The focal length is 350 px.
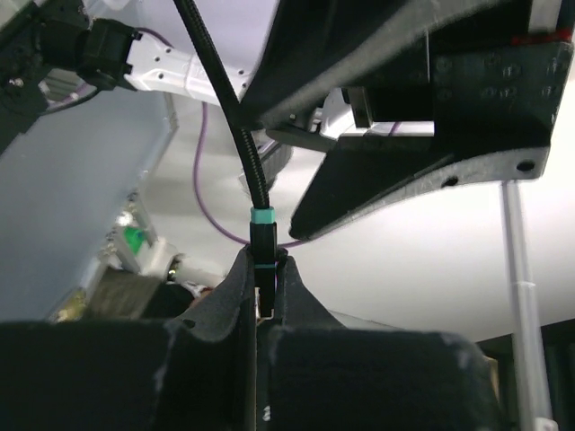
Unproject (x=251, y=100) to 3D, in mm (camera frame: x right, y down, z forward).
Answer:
(-11, -38, 114)

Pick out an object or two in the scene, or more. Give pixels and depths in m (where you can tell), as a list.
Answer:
- plug (262, 244): 0.131 m
- thin black cable (225, 99)

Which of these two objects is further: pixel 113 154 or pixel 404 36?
pixel 113 154

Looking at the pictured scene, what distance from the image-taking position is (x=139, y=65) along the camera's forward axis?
1.536 ft

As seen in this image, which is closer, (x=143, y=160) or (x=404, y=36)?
(x=404, y=36)

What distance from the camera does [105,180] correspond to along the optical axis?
30.66 inches

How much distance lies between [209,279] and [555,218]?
1224 millimetres

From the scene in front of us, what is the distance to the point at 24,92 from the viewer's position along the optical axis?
48.7 centimetres

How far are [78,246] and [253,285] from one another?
775 mm

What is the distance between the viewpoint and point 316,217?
0.159 meters

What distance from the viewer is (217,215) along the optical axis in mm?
1687

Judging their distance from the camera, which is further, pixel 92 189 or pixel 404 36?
pixel 92 189

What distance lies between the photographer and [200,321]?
0.254 ft

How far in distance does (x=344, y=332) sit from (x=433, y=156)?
0.146m

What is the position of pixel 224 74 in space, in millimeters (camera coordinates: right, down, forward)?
(-23, -52, 127)

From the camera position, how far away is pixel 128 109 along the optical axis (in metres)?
0.795

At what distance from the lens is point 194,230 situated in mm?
1949

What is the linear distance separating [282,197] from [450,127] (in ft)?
3.969
